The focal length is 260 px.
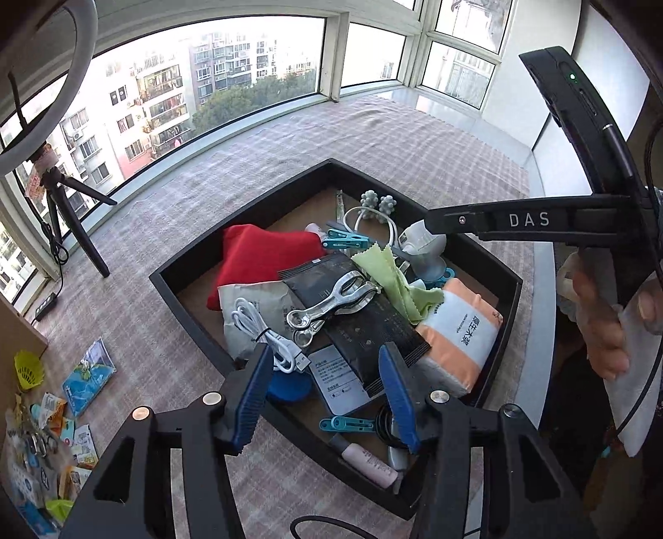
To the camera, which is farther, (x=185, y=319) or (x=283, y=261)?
(x=283, y=261)

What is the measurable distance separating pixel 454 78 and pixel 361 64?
58.6 centimetres

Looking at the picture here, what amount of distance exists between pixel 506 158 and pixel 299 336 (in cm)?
90.7

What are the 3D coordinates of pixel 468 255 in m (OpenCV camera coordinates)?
(0.193, -0.036, 0.312)

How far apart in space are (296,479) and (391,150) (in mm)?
605

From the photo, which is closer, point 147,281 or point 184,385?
point 184,385

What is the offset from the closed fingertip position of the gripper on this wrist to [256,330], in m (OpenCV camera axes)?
(-0.065, 0.010, 0.094)

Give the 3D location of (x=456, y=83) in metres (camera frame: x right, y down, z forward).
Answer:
(0.671, -1.034, 0.901)

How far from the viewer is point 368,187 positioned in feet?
1.170

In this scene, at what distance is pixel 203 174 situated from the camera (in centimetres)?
40.9

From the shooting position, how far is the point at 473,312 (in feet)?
0.779

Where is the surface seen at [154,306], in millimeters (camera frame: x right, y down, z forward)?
(-214, 30, 262)

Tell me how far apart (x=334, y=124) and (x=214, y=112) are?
0.299m

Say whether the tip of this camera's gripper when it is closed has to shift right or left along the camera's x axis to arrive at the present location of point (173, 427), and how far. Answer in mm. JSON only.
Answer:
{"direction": "left", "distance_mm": 50}

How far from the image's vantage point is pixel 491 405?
22.9cm

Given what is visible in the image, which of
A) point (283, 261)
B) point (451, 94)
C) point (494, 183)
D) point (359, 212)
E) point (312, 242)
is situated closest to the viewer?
point (283, 261)

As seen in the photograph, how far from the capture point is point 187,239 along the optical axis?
1.055 feet

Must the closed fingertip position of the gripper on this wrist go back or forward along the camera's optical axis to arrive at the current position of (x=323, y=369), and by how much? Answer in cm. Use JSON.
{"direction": "forward", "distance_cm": 8.9}

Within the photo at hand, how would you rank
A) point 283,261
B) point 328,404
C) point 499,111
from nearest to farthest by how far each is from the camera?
point 328,404
point 283,261
point 499,111

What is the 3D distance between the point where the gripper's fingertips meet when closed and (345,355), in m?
0.073

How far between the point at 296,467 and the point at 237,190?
396mm

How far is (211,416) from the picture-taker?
0.066 m

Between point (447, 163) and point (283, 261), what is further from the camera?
point (447, 163)

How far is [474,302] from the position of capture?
245 mm

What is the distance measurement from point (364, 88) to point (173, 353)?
3.506 feet

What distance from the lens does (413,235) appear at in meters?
0.290

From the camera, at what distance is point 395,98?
809mm
